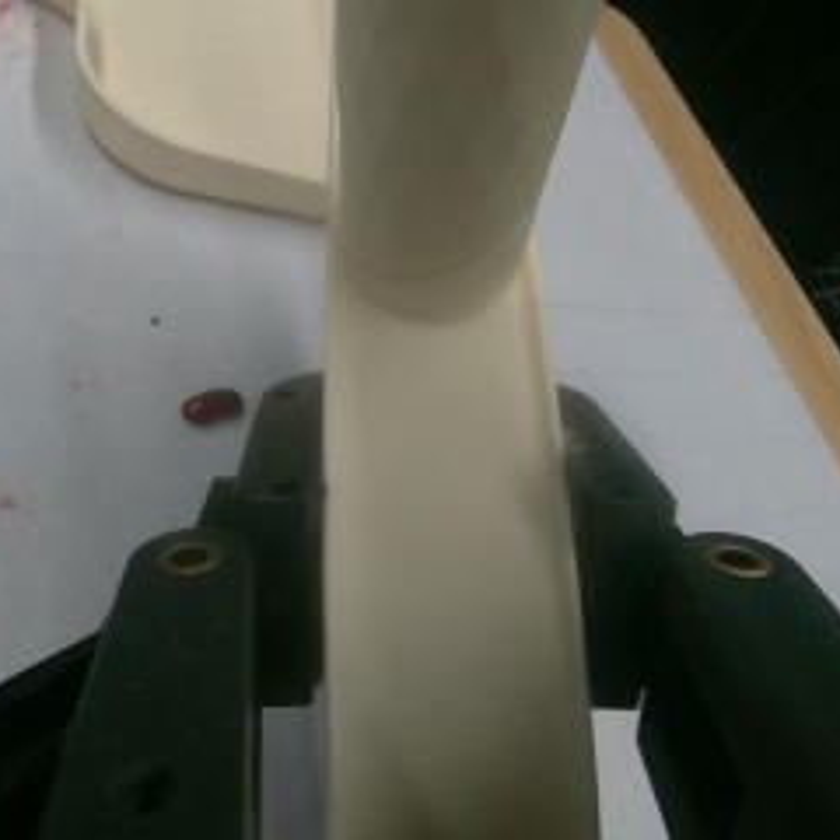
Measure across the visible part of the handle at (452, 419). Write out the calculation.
Real size: about 2.7 cm
Opposite edges: (323, 419), (558, 420)
Apparent size = sqrt((558 - 323)^2 + (420 - 419)^2) = 235 px
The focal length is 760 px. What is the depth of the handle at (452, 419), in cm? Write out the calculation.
Depth = focal length * real size / apparent size = 760 * 2.7 / 235 = 8.7 cm
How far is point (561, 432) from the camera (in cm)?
8.9
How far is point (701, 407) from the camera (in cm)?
29.0
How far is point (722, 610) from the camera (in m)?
0.06
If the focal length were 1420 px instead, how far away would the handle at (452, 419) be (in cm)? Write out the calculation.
Depth = focal length * real size / apparent size = 1420 * 2.7 / 235 = 16.3 cm
